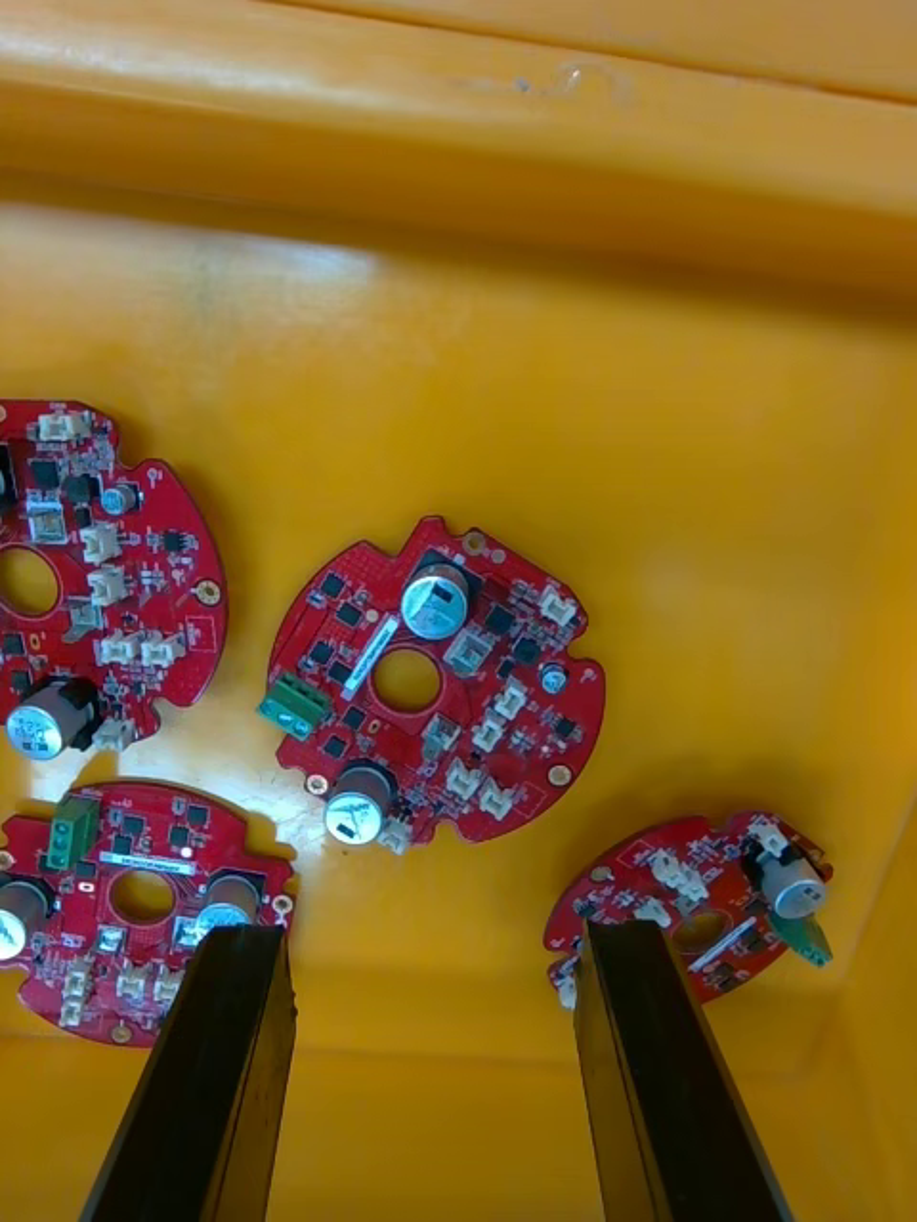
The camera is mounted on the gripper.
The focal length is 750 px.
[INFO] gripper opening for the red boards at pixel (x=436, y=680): 8.8 centimeters
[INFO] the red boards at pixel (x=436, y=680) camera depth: 20.9 centimeters
